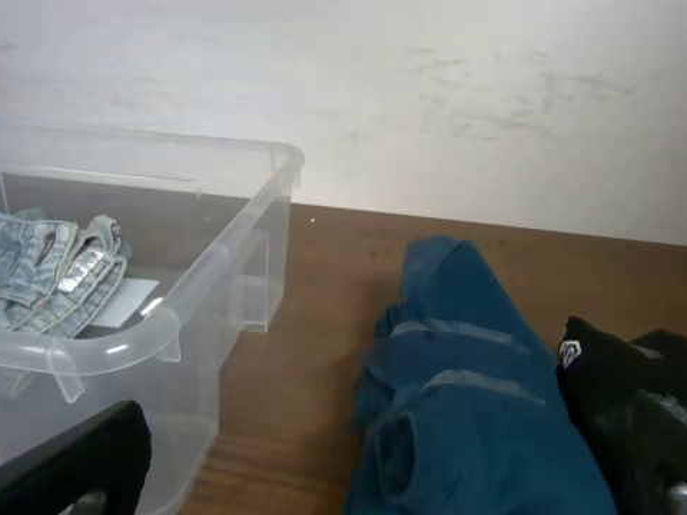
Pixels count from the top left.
Q1. keeping the gripper still, which horizontal direction in the frame should the grey strip seen at column 464, row 378 go to line up with it?
A1. left

Q2. The container seen at column 193, row 192 needs to end up where the teal garment seen at column 477, row 449 is; how far left/right, up/down and forward/back should it go by the camera's axes? Use cm. Count right and up and forward as positive.
A2. [20.7, -14.2, -22.3]

Q3. In which horizontal direction in the image should the gripper be moved to line up with the larger black garment seen at column 657, row 364?
A3. right

Q4. The container seen at column 193, row 192 stays put; to reach it, must the grey strip seen at column 464, row 378 move farther from the camera or closer to it?
A4. farther

Q5. camera-relative depth of the larger black garment seen at column 657, row 364 versus the teal garment seen at column 477, row 449: farther or closer?
A5. farther

Q6. Using the container seen at column 193, row 192 as the origin, is the larger black garment seen at column 657, row 364 up or down along the image's vertical axis?
A6. down

